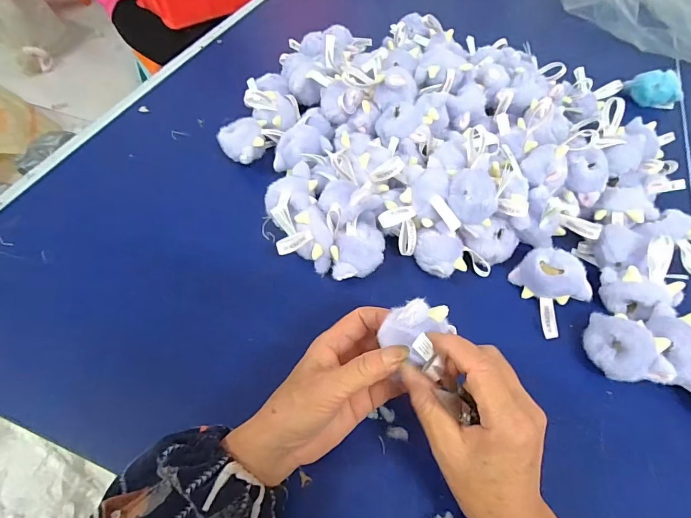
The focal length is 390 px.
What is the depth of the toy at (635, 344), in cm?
35.4
